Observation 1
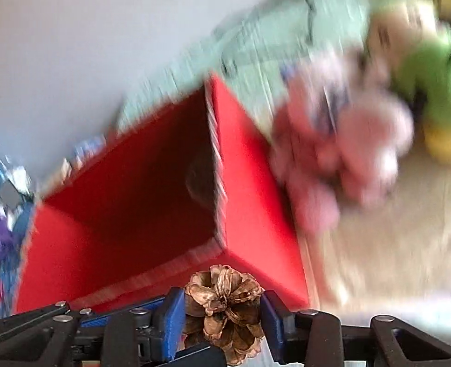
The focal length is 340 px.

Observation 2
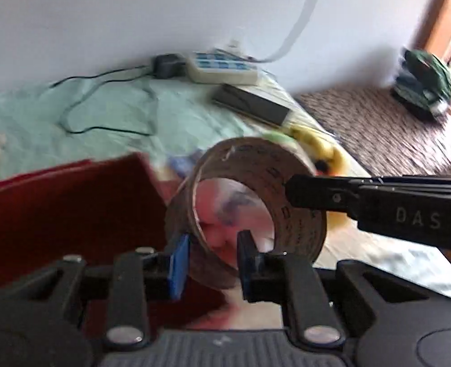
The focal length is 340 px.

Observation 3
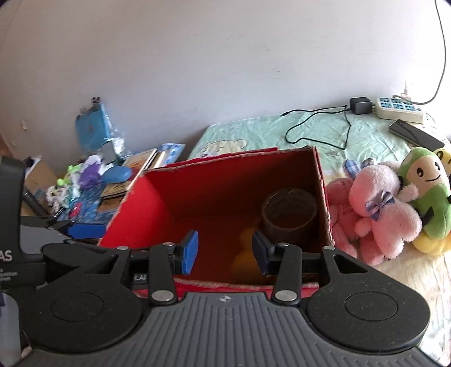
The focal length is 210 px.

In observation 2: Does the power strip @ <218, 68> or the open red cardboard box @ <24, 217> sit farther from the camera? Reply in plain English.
Looking at the power strip @ <218, 68> and the open red cardboard box @ <24, 217>, the one further back is the power strip.

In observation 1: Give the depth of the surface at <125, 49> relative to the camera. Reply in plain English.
The surface at <125, 49> sits 67cm from the camera.

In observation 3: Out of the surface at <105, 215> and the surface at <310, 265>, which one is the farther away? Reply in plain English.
As for the surface at <105, 215> and the surface at <310, 265>, the farther away is the surface at <105, 215>.

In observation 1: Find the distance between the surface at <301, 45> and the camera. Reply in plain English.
The depth of the surface at <301, 45> is 46cm.

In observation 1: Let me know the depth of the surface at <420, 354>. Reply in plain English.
The distance between the lens and the surface at <420, 354> is 7cm.

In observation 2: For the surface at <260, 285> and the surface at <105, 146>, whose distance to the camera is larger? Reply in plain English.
Of the surface at <260, 285> and the surface at <105, 146>, the camera is farther from the surface at <105, 146>.

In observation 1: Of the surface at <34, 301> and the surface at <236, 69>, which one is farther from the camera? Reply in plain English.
Comparing the surface at <236, 69> with the surface at <34, 301>, the object at greater depth is the surface at <236, 69>.

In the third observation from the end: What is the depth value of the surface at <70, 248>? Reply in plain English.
The distance from the camera to the surface at <70, 248> comes out to 34cm.

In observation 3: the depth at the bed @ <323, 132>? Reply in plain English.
The estimated depth of the bed @ <323, 132> from the camera is 47cm.

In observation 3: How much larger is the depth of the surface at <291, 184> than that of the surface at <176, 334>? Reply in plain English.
With the surface at <176, 334> set to zero depth, the surface at <291, 184> sits at 23cm.

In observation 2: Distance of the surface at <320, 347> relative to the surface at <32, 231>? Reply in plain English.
distance from the surface at <32, 231> to the surface at <320, 347> is roughly 35cm

